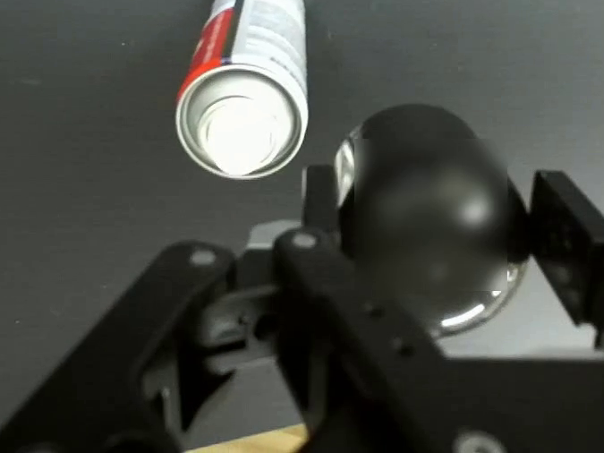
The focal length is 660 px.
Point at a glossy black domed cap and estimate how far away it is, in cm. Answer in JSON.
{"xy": [432, 195], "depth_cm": 16.0}
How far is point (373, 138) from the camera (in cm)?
18.2
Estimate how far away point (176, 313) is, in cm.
10.0
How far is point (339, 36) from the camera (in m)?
0.397
